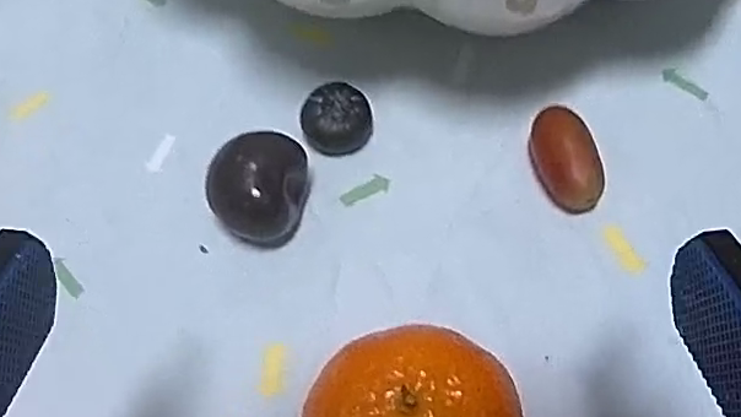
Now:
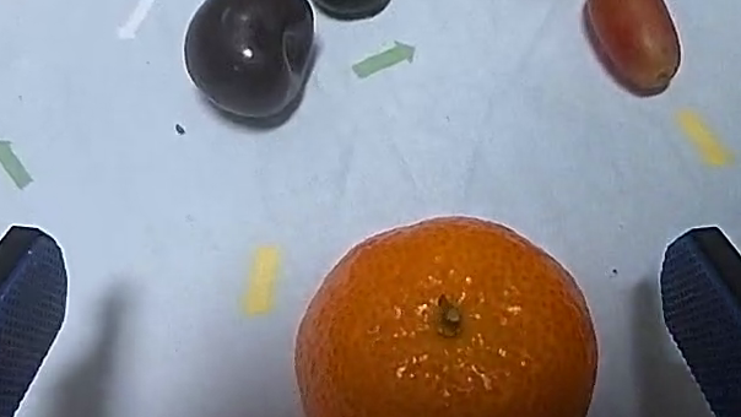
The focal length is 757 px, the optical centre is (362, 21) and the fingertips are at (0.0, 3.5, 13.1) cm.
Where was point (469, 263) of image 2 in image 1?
[423, 360]
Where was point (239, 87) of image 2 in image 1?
[250, 218]
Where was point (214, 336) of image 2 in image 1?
[237, 414]
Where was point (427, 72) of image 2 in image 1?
[400, 201]
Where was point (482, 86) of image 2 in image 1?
[444, 212]
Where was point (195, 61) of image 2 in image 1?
[213, 196]
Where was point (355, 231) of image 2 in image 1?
[343, 333]
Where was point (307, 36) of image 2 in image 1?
[303, 175]
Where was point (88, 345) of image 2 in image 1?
out of view
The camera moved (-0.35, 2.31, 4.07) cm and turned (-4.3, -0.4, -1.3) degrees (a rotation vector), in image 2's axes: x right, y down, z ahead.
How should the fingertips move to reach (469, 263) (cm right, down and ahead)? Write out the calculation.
In image 1: (423, 360)
Lens distortion: noticeable, but triangulation still works here
Corrected for the turn = (423, 360) rotated by (4.3, 0.4, 1.3) degrees = (420, 295)
Parallax in x = 420 - 469 = -49 px
Pixels from centre = 420 - 362 = 58 px
Depth = (focal length × move right - pixels from centre × move ahead) / parallax = (757 × (-0.35) - 58 × 4.07) / (-49) = (-264.95 - 236.06) / (-49) = -501.01 / (-49) = 10.2 cm
Right of the camera ≈ 1.5 cm
Down from the camera ≈ 3.4 cm
Offset = (right, down, depth) - fingertips = (1.5, 3.4, 10.2) - (0.0, 3.5, 13.1) = (1.5, -0.1, -2.9) cm
Would the fingertips close on that exact spot? maybe
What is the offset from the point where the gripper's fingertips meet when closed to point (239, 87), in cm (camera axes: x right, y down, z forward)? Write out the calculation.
In image 1: (250, 218)
Lens distortion: too large to triangulate
Estimated depth ≈ 15.2 cm
Right of the camera = (x - centre x) × depth / focal length = (239 - 362) × 15.2 / 757 = -2.5 cm
Down from the camera = (y - centre y) × depth / focal length = (87 - 21) × 15.2 / 757 = 1.3 cm
Offset = (right, down, depth) - fingertips = (-2.5, 1.3, 15.2) - (0.0, 3.5, 13.1) = (-2.5, -2.2, 2.1) cm
Would the fingertips close on that exact spot? no
